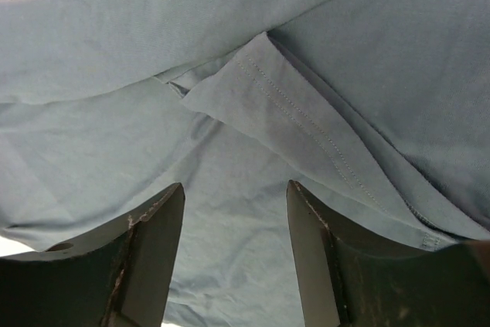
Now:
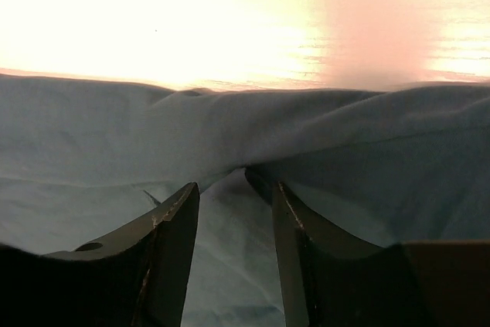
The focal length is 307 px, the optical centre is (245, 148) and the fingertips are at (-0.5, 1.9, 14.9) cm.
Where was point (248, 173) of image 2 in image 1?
[268, 40]
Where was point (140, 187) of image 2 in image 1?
[165, 79]
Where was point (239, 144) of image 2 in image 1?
[258, 7]
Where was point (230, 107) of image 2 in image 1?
out of view
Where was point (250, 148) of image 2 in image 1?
[269, 10]
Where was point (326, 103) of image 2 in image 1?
out of view
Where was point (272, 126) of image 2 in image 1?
out of view
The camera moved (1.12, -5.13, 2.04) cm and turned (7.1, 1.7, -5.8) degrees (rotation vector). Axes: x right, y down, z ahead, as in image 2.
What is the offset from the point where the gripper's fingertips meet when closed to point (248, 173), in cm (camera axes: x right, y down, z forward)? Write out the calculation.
In image 1: (268, 40)
Lens distortion: small
Without the rotation = (268, 40) rotated by (-7.1, -1.7, 5.8) degrees = (267, 84)
Shift in y = 84 − 173 = -89 px
Pixels from centre = 84 − 148 = -64 px
Depth = (focal length × move down − pixels from centre × move ahead) ÷ shift = (307 × (-5.13) − (-64) × 2.04) ÷ (-89) = (-1574.91 − (-130.56)) ÷ (-89) = -1444.35 ÷ (-89) = 16.2 cm
Right of the camera = (x − centre x) × depth ÷ focal length = (248 − 245) × 16.2 ÷ 307 = 0.2 cm
Down from the camera = (y − centre y) × depth ÷ focal length = (173 − 148) × 16.2 ÷ 307 = 1.3 cm
From the fingertips = (right, down, depth) − fingertips = (0.2, 1.3, 16.2) − (-0.5, 1.9, 14.9) = (0.7, -0.6, 1.3) cm
Between the fingers? maybe
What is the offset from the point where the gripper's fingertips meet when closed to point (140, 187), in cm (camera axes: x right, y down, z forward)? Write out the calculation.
In image 1: (165, 79)
Lens distortion: small
Without the rotation = (165, 79) rotated by (-7.1, -1.7, 5.8) degrees = (162, 110)
Shift in y = 110 − 187 = -77 px
Pixels from centre = 110 − 148 = -38 px
Depth = (focal length × move down − pixels from centre × move ahead) ÷ shift = (307 × (-5.13) − (-38) × 2.04) ÷ (-77) = (-1574.91 − (-77.52)) ÷ (-77) = -1497.39 ÷ (-77) = 19.4 cm
Right of the camera = (x − centre x) × depth ÷ focal length = (140 − 245) × 19.4 ÷ 307 = -6.6 cm
Down from the camera = (y − centre y) × depth ÷ focal length = (187 − 148) × 19.4 ÷ 307 = 2.5 cm
From the fingertips = (right, down, depth) − fingertips = (-6.6, 2.5, 19.4) − (-0.5, 1.9, 14.9) = (-6.1, 0.6, 4.5) cm
Between the fingers? no
